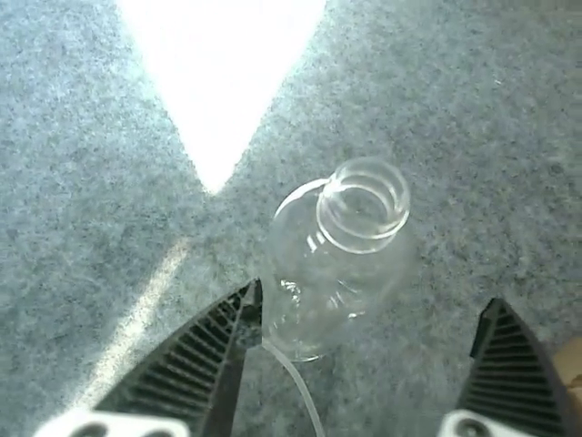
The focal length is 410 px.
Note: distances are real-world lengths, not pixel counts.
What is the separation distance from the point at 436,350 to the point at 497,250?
0.221ft

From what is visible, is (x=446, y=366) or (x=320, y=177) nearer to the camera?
(x=446, y=366)

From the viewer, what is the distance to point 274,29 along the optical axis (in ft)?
0.908

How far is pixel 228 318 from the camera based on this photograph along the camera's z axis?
0.112 metres

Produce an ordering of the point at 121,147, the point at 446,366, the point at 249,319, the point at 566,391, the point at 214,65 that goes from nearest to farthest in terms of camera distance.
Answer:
the point at 566,391 < the point at 249,319 < the point at 446,366 < the point at 121,147 < the point at 214,65

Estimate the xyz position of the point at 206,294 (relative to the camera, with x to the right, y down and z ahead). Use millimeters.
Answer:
(-43, 35, 191)

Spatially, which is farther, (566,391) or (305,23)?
(305,23)

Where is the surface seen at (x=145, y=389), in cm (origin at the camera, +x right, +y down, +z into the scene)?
(-3.2, 3.5, 8.5)

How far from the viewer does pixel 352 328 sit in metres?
0.191

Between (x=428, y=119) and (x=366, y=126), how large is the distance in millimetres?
41

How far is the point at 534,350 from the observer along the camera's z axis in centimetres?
9.3

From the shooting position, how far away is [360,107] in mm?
254

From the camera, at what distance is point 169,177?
216 millimetres

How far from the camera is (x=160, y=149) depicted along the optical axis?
22.3 centimetres

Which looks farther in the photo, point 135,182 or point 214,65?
point 214,65

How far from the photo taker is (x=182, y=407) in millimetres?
82

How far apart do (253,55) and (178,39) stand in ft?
0.158

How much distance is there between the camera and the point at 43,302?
180 mm

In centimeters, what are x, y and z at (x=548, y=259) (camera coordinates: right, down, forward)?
(13.4, 2.1, 22.1)

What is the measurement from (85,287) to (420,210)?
0.563ft

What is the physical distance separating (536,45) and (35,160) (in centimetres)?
33.8

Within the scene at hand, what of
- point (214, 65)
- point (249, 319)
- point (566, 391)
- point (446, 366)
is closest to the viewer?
point (566, 391)

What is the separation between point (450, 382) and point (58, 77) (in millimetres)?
264
